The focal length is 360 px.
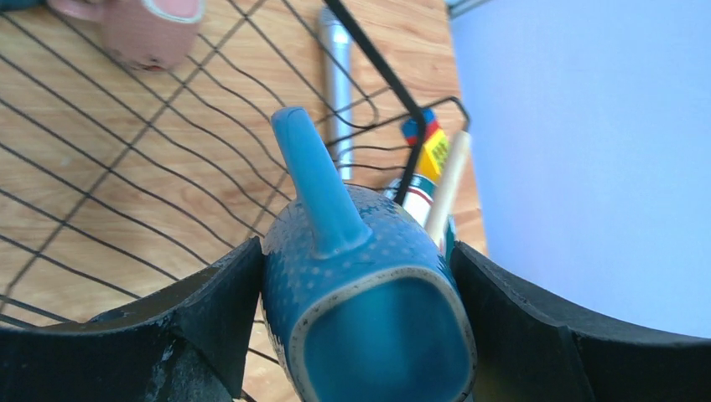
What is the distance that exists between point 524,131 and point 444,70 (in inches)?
8.35

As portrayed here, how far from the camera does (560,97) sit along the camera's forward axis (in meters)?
0.702

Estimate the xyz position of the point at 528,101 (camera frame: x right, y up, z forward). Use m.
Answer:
(0.343, 0.212, 0.743)

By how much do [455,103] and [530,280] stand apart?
42.1cm

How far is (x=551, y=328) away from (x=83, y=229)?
1.130 feet

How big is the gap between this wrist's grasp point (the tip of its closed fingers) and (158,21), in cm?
22.6

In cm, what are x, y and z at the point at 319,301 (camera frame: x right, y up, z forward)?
(-1.1, -2.4, 9.1)

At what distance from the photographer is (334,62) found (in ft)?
1.553

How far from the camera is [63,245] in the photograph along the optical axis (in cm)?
28.2

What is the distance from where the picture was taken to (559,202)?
733 mm

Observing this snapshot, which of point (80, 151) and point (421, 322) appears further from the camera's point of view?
point (80, 151)

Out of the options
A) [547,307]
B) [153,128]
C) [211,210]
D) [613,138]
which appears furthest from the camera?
[613,138]

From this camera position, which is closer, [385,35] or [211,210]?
[211,210]

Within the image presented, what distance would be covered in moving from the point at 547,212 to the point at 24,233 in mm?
802

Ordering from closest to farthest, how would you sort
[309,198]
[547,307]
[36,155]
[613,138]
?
[547,307] → [309,198] → [36,155] → [613,138]

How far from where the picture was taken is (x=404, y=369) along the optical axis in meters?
0.094

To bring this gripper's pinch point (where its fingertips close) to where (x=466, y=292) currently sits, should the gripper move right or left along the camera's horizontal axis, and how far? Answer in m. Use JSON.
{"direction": "right", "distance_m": 0.037}

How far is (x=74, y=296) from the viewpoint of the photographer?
0.285 m

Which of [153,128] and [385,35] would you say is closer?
[153,128]

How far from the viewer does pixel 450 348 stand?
96 mm

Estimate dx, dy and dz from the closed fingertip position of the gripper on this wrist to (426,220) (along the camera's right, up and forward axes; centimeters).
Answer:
(5.5, 0.4, 15.5)

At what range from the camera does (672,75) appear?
1.921 ft

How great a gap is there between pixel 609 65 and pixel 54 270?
0.828 meters

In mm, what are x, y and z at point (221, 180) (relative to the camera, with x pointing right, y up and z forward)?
(-145, 25, 374)

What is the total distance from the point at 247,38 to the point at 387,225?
391 millimetres

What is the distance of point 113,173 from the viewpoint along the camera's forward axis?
30.7 centimetres

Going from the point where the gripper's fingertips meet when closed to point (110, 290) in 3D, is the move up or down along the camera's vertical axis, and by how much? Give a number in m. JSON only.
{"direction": "down", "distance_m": 0.055}
